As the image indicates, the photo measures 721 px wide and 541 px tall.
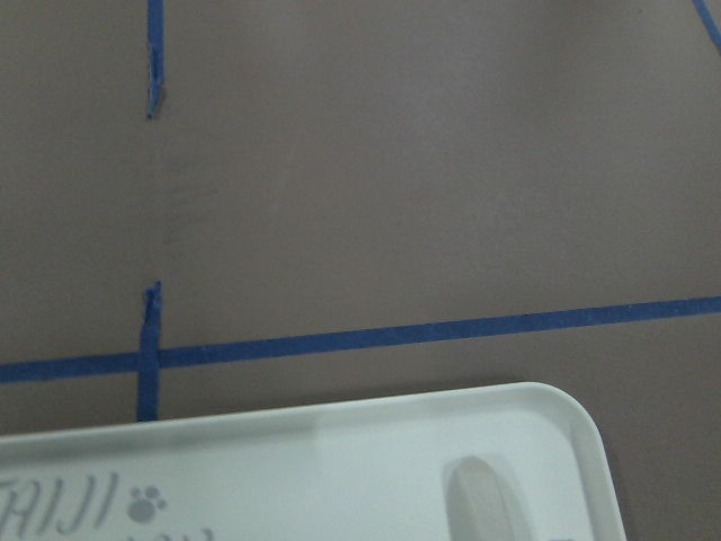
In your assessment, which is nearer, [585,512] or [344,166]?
[585,512]

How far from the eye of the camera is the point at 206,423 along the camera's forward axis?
0.242m

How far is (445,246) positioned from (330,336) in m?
0.084

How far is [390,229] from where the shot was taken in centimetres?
29.7

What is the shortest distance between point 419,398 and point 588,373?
3.83 inches

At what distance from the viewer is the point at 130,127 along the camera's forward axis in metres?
0.303

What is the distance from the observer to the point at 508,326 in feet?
0.928

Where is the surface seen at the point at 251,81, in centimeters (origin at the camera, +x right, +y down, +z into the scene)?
(-6.7, -11.8, 32.3)

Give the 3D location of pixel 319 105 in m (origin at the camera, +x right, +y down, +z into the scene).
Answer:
(-0.026, -0.103, 0.322)

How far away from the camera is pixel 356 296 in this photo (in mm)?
280

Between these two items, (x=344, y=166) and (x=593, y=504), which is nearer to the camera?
(x=593, y=504)

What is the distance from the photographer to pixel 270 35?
33.8 centimetres

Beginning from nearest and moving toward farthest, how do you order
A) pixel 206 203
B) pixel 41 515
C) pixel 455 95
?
pixel 41 515
pixel 206 203
pixel 455 95

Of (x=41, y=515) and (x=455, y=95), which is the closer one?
(x=41, y=515)

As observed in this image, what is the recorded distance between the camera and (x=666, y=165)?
1.093 ft

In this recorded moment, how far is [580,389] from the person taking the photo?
0.275m

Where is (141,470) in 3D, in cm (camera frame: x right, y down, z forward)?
(-9.9, 8.9, 23.7)

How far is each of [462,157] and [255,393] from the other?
0.183 meters

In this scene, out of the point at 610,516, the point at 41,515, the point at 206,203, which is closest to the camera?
the point at 41,515

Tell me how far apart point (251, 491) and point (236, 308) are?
8.9 cm

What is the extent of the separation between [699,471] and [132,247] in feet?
1.034

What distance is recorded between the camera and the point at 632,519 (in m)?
0.254

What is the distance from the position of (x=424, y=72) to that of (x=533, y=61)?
0.254 feet
